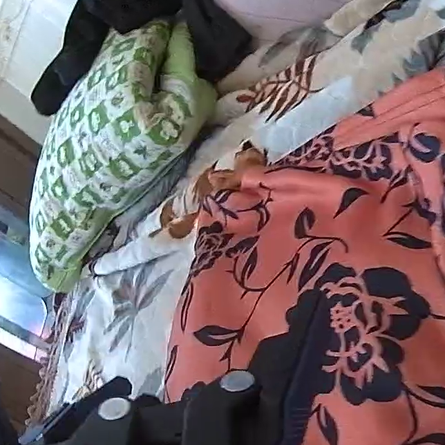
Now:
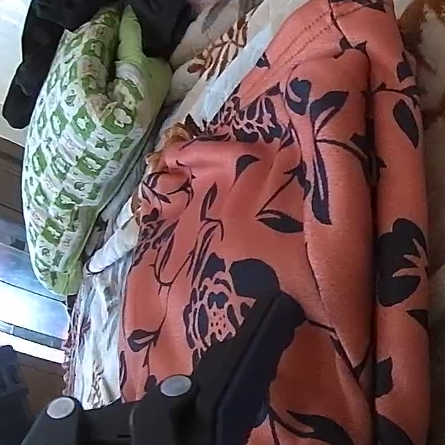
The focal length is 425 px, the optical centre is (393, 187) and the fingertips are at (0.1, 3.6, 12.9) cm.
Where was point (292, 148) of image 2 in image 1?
[406, 188]
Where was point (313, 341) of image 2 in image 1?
[438, 331]
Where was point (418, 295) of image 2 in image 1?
out of view
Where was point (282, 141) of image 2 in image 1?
[393, 181]
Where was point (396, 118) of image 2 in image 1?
out of view
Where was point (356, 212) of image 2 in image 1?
out of view
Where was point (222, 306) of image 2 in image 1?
[349, 304]
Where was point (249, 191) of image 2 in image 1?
[366, 216]
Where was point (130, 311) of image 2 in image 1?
[198, 309]
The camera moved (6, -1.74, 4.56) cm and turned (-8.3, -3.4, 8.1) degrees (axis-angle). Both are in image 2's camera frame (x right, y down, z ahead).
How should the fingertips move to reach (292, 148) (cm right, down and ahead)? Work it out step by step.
Match in image 1: (406, 188)
Lens distortion: small
Corrected for the turn = (406, 188) rotated by (8.3, 3.4, -8.1) degrees = (427, 122)
Shift in x = 427 - 292 = 135 px
Pixels from centre = 427 - 393 = 34 px
Depth = (focal length × move right - pixels from centre × move ahead) / shift = (425 × 6 - 34 × 4.56) / 135 = (2550 - 155.04) / 135 = 2394.96 / 135 = 17.7 cm
Right of the camera = (x - centre x) × depth / focal length = (292 - 393) × 17.7 / 425 = -4.2 cm
Down from the camera = (y - centre y) × depth / focal length = (148 - 187) × 17.7 / 425 = -1.6 cm
From the fingertips = (right, down, depth) - fingertips = (-4.2, -1.6, 17.7) - (0.1, 3.6, 12.9) = (-4.3, -5.2, 4.8) cm
Would the fingertips close on that exact spot? no
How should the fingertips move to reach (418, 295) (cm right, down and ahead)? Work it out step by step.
Match in image 1: out of view, so can't triangulate
Depth ≈ 12.0 cm
Right of the camera = (x - centre x) × depth / focal length = (418 - 393) × 12.0 / 425 = 0.7 cm
Down from the camera = (y - centre y) × depth / focal length = (295 - 187) × 12.0 / 425 = 3.0 cm
From the fingertips = (right, down, depth) - fingertips = (0.7, 3.0, 12.0) - (0.1, 3.6, 12.9) = (0.6, -0.6, -0.9) cm
Would the fingertips close on that exact spot? yes
